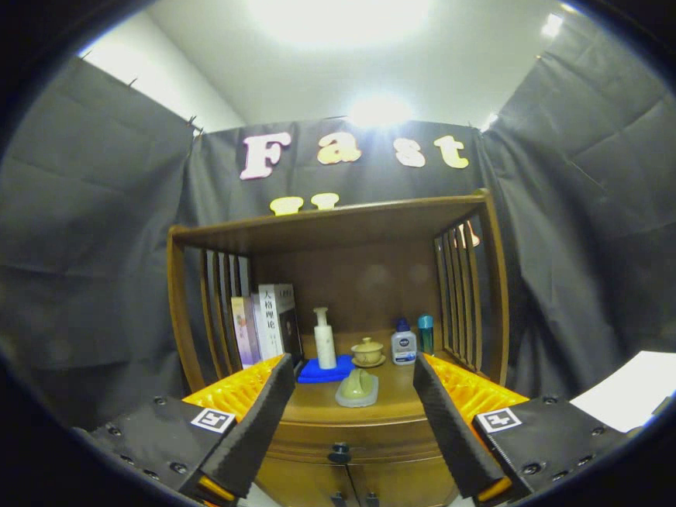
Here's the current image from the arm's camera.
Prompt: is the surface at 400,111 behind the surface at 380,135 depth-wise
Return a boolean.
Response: true

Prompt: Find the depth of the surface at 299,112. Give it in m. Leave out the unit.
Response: 2.84

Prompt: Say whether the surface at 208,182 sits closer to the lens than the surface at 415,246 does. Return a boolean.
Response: false

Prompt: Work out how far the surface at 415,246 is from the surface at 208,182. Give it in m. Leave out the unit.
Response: 1.12

